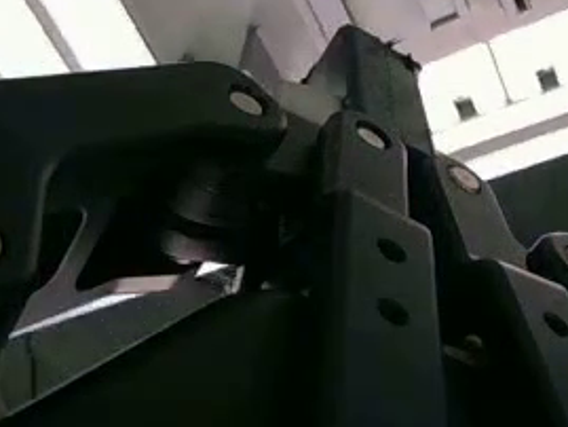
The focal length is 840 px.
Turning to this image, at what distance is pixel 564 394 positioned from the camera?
0.272ft

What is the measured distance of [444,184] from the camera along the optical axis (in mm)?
122

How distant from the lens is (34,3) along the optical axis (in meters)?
0.37

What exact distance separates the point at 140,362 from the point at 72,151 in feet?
0.09

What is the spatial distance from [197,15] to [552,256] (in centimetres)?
27.2

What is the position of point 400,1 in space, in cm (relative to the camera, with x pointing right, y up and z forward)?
(5.0, 9.1, 34.9)

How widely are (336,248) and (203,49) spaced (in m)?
0.29

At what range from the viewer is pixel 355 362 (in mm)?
75

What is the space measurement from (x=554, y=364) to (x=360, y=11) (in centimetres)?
28.5

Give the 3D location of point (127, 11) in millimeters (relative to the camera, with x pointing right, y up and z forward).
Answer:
(-70, 90, 368)

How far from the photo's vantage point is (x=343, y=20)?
349mm

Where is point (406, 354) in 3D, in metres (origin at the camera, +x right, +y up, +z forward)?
(0.012, -0.013, 0.080)

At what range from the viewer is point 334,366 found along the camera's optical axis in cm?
7.4

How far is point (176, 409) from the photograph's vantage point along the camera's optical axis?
7.3 cm

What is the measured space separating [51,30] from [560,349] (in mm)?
333

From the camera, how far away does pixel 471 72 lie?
0.38 m

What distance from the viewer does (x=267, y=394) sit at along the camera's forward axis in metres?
0.08
